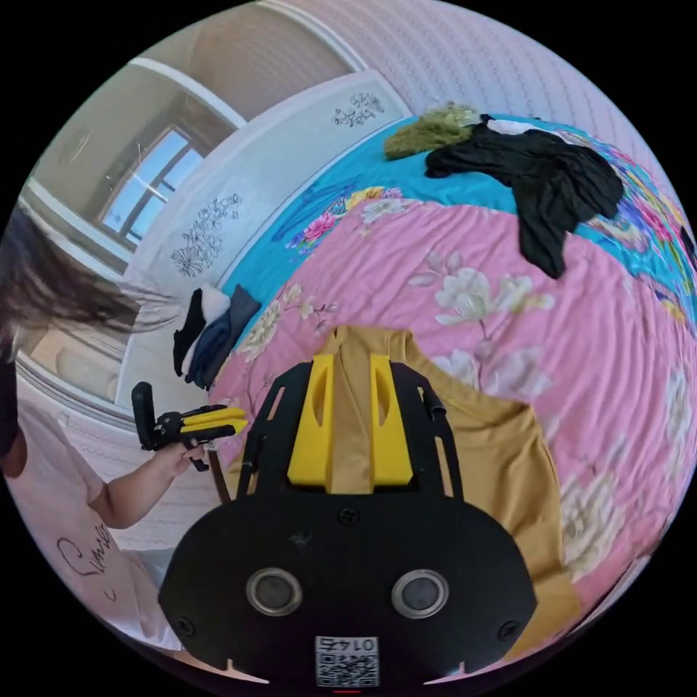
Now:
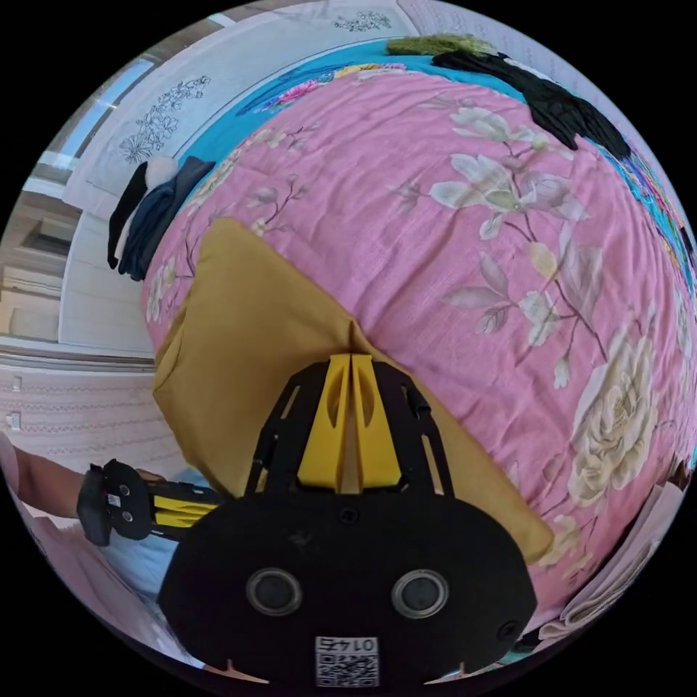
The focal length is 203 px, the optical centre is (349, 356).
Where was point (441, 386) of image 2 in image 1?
hidden
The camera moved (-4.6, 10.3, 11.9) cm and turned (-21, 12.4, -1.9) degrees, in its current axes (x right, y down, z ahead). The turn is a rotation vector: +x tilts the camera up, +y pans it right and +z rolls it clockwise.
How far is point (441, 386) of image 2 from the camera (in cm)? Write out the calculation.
Same point in image 1: hidden, so can't triangulate
Estimated depth ~ 12.5 cm
